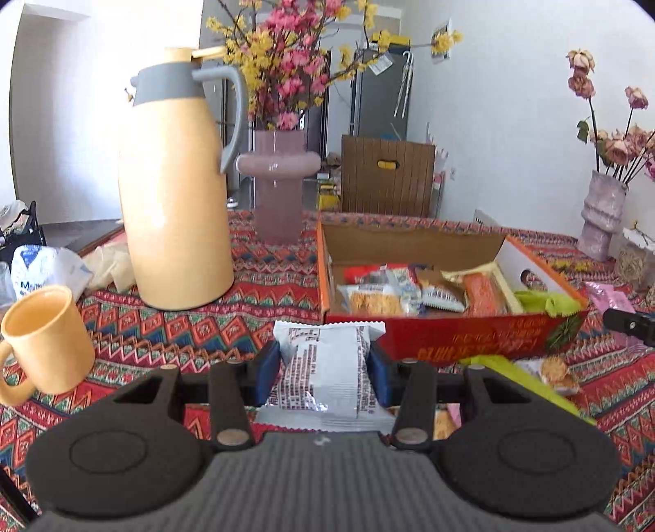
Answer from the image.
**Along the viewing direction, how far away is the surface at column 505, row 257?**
45.3 cm

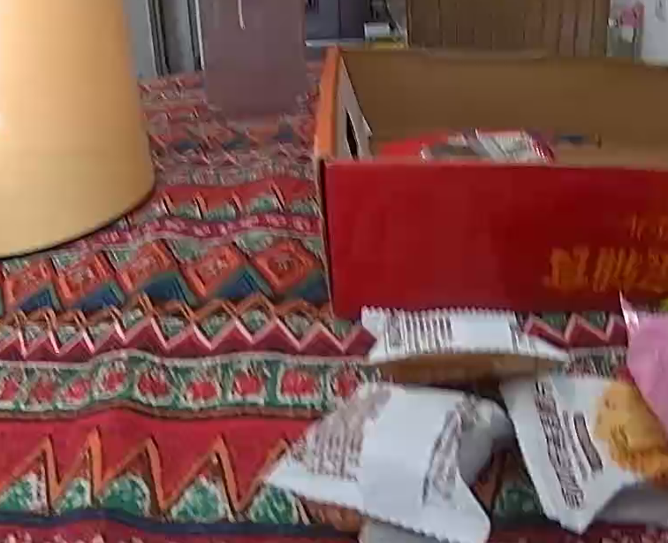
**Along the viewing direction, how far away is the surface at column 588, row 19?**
115.4 cm

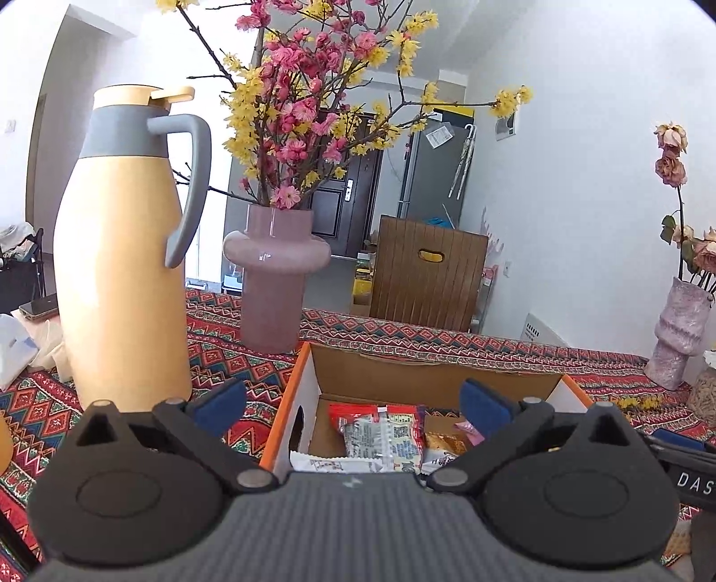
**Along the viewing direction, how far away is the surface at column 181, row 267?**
27.6 cm

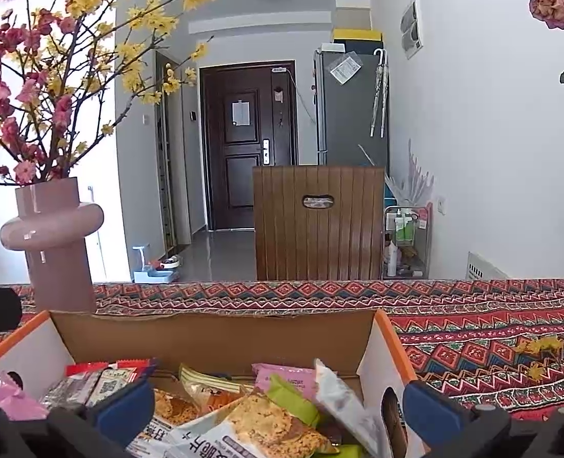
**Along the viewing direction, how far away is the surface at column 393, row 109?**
274.4 cm

